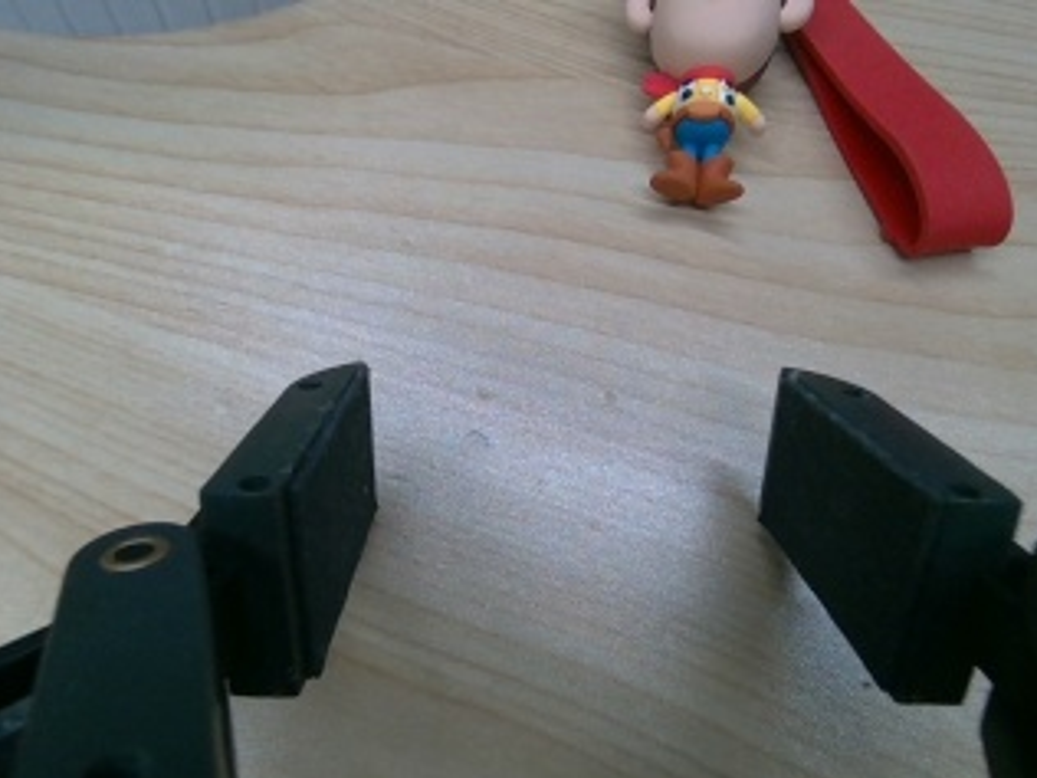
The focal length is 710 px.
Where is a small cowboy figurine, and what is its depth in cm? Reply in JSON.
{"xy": [694, 116], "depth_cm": 13.0}
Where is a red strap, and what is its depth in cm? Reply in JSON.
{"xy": [920, 159], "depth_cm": 12.3}
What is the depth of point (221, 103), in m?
0.148
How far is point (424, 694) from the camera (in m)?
0.096
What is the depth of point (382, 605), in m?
0.101
